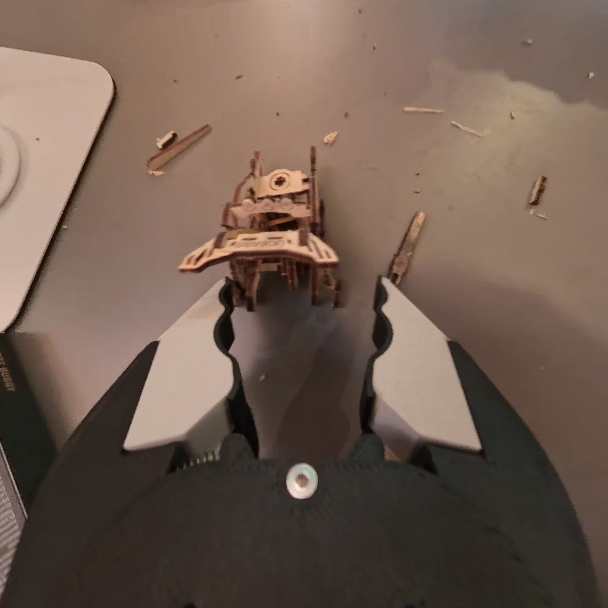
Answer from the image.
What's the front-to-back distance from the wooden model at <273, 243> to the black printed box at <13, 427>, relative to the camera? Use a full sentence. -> The camera's distance to the black printed box at <13, 427> is greater than its distance to the wooden model at <273, 243> by 1.5 inches.
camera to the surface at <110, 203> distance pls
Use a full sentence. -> From the viewpoint of this photo, the surface at <110, 203> is 7.3 inches away.
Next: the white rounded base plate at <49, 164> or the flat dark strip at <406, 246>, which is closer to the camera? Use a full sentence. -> Between the white rounded base plate at <49, 164> and the flat dark strip at <406, 246>, the one closer to the camera is the flat dark strip.
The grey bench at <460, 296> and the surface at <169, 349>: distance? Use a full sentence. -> Measured point to point, the grey bench at <460, 296> and the surface at <169, 349> are 6.2 inches apart.
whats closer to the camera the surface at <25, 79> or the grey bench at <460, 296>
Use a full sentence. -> Checking the surface at <25, 79> against the grey bench at <460, 296>, the one with less depth is the grey bench at <460, 296>.
